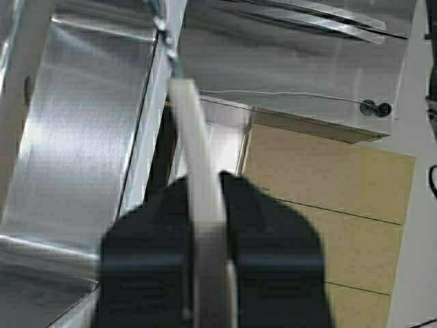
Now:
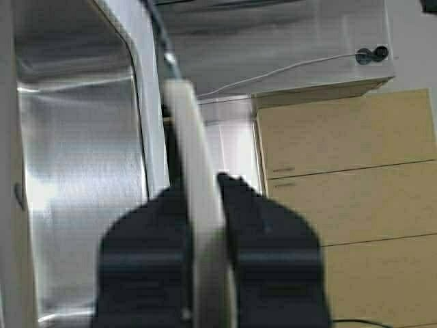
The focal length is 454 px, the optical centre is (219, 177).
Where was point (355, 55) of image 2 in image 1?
[360, 104]
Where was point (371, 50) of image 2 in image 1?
[376, 104]
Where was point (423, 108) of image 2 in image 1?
[405, 173]
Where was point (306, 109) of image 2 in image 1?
[298, 139]
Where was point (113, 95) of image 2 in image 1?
[128, 53]
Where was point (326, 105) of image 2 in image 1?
[318, 141]
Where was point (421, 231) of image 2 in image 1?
[368, 287]
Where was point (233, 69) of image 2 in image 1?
[243, 78]
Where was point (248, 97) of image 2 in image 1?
[249, 108]
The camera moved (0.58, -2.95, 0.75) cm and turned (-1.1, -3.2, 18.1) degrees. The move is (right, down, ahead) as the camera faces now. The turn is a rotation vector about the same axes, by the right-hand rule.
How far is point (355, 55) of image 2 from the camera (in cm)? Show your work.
Match in image 1: (360, 104)
Lens distortion: small
Corrected for the turn = (360, 104) rotated by (1.1, 3.2, -18.1) degrees = (357, 49)
Shift in y = 49 − 55 = -6 px, too small to triangulate
Estimated depth ≈ 175.9 cm
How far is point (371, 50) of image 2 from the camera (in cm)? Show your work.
Match in image 1: (376, 104)
Lens distortion: small
Corrected for the turn = (376, 104) rotated by (1.1, 3.2, -18.1) degrees = (372, 43)
Shift in y = 43 − 50 = -7 px, too small to triangulate
Estimated depth ≈ 173.8 cm
